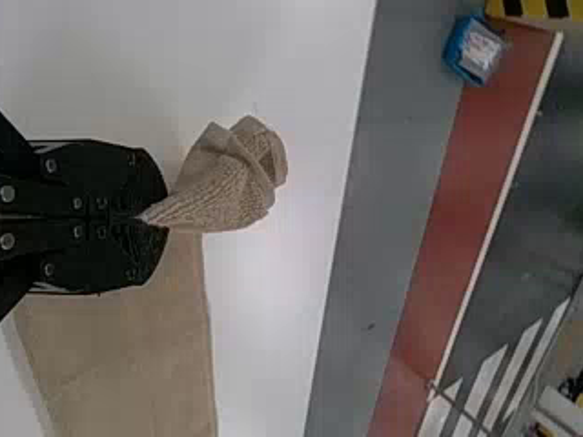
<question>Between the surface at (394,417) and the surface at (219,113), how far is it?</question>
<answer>About 3.48 meters, straight-line.</answer>
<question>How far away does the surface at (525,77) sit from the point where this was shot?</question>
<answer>Approximately 2.30 meters.</answer>
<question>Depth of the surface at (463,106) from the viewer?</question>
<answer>2.03 meters, roughly.</answer>
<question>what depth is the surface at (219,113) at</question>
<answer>It's 0.37 meters away.</answer>
